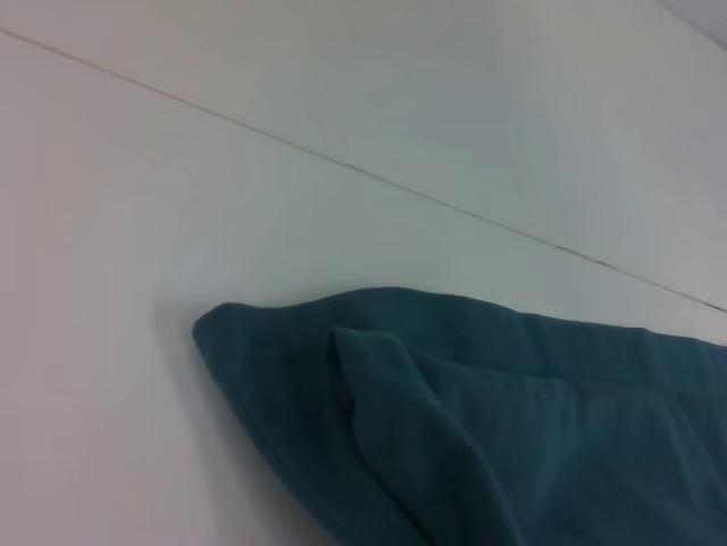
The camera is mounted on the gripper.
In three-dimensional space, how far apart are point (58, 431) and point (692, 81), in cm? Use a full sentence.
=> The actual distance between point (58, 431) and point (692, 81) is close to 81.5 centimetres.
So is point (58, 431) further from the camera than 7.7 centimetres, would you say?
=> Yes.
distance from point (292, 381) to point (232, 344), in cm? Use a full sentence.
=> Measured in 3D, the distance from point (292, 381) to point (232, 344) is 2.4 centimetres.
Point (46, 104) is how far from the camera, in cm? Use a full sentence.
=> The depth at point (46, 104) is 25.5 centimetres.
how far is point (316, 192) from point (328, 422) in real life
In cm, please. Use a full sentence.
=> The 3D distance between point (328, 422) and point (316, 192) comes to 11.7 centimetres.
